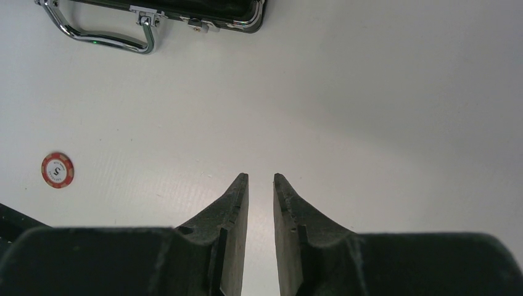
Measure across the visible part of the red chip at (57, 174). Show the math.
Physical size ≈ 4.1 cm
Opposite edges: (57, 152), (57, 188)
Apparent size = 188 - 152 = 36 px
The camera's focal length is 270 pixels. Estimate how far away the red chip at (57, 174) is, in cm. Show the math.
Distance from the camera = focal length · physical size / apparent size = 270 · 4.1 / 36 = 30.8 cm
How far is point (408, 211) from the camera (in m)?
0.24
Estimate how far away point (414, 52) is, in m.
0.22
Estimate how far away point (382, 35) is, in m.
0.23
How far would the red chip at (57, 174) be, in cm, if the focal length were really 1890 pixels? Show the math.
Distance from the camera = focal length · physical size / apparent size = 1890 · 4.1 / 36 = 215.2 cm
